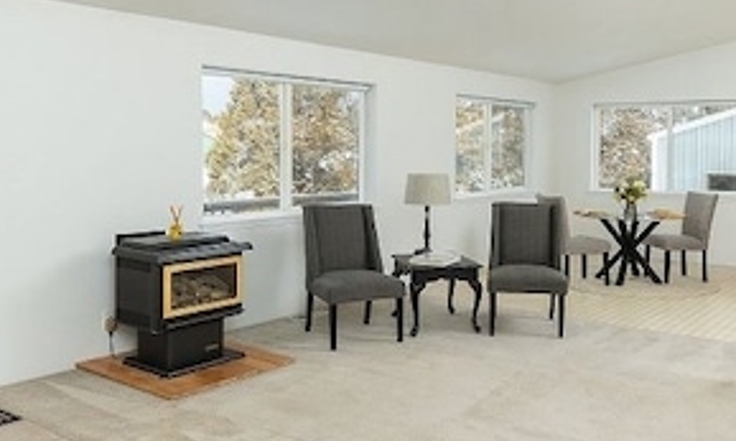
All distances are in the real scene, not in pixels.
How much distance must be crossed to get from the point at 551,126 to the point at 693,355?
5.43 metres

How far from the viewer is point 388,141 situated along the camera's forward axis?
23.8 feet

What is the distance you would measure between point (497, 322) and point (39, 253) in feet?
10.7

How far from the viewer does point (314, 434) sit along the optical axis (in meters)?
3.71

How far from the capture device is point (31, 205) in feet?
15.4

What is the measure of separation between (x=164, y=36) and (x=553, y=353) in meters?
3.31

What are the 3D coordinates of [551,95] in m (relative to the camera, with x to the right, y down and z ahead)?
(2.36, -1.59, 9.98)

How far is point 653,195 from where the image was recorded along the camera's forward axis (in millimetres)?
9196

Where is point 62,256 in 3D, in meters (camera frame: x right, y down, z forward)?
(-1.81, 0.22, 4.87)

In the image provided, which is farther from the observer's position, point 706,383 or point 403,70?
point 403,70

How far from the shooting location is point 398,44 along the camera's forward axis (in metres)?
6.81

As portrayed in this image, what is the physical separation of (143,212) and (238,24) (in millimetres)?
1469

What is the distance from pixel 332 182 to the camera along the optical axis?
691 cm

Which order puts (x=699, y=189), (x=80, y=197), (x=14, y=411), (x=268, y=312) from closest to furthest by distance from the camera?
(x=14, y=411) → (x=80, y=197) → (x=268, y=312) → (x=699, y=189)

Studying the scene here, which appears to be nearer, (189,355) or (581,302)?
(189,355)

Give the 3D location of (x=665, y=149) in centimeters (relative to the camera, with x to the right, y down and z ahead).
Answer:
(358, -85, 919)

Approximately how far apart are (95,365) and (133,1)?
222 centimetres

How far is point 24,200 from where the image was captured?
466 centimetres

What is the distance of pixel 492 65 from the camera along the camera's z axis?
823cm

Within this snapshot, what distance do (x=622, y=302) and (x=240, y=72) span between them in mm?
3794

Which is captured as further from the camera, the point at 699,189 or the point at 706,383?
the point at 699,189

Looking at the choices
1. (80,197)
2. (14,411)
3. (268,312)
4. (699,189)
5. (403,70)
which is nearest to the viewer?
(14,411)

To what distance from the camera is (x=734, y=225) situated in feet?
28.3
